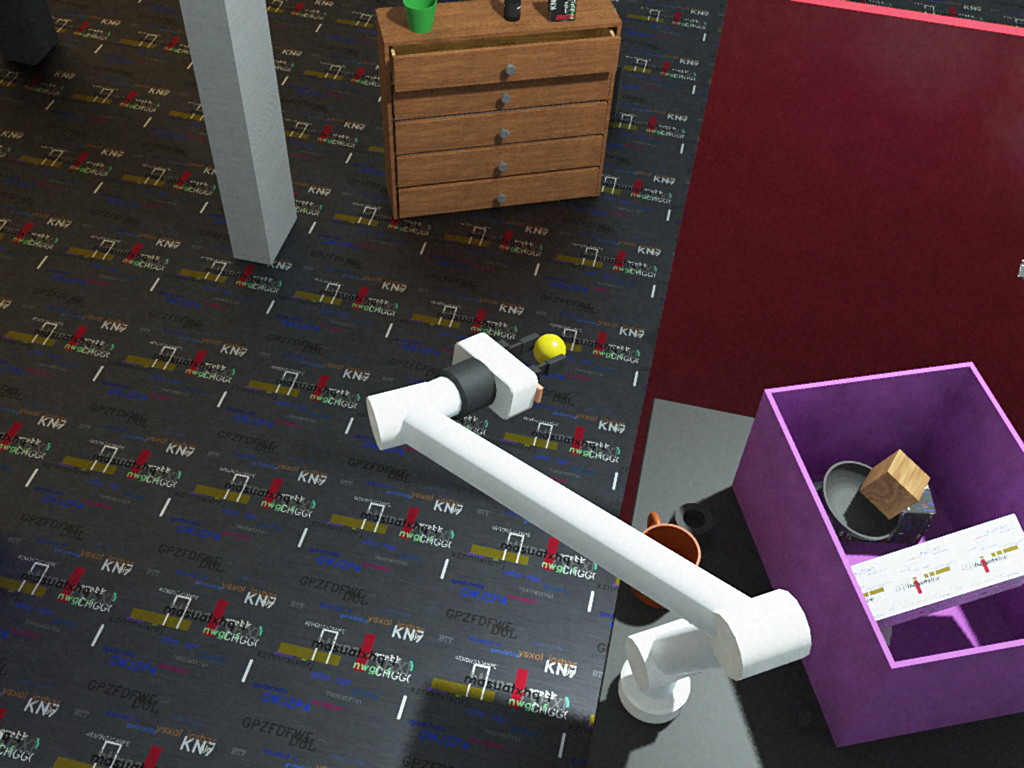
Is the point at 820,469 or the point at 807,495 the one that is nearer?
the point at 807,495

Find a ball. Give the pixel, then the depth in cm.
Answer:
(548, 347), 141.1 cm

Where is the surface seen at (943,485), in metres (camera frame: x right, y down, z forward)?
(0.627, 0.147, 1.562)

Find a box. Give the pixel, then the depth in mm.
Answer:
(943, 572), 1240 mm

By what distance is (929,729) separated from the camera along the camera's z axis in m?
1.353

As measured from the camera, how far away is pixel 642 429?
2.246 meters

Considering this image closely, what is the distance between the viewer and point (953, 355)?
1.902 m

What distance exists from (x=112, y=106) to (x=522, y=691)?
2.404 metres

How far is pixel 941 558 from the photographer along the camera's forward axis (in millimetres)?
1245

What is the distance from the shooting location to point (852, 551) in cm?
151.6

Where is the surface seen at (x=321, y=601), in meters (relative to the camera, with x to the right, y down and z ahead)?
(-0.424, 0.484, 2.392)

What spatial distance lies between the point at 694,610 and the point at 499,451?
29.0 cm

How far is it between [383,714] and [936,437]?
1.262m

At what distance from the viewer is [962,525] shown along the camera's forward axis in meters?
1.526

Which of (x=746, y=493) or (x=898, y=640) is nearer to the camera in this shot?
(x=898, y=640)

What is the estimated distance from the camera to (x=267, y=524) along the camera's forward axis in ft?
8.252

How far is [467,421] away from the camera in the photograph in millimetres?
2738

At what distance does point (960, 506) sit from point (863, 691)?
1.341ft

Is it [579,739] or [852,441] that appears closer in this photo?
[852,441]
